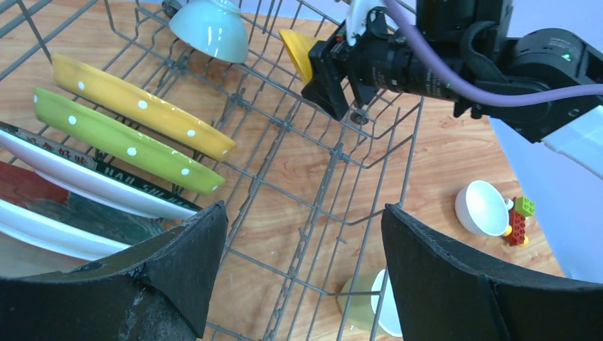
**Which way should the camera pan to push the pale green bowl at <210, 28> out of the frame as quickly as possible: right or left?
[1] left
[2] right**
2

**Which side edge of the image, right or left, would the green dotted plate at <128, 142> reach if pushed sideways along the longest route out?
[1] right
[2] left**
1

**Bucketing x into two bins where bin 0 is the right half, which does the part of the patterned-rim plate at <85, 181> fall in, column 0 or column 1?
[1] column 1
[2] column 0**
1

